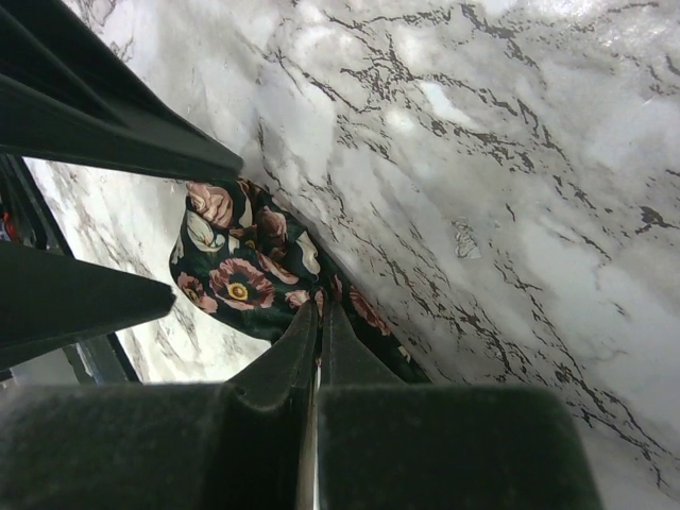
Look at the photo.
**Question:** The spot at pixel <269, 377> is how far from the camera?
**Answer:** Depth: 0.083 m.

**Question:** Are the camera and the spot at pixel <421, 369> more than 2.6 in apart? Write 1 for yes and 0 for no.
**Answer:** 1

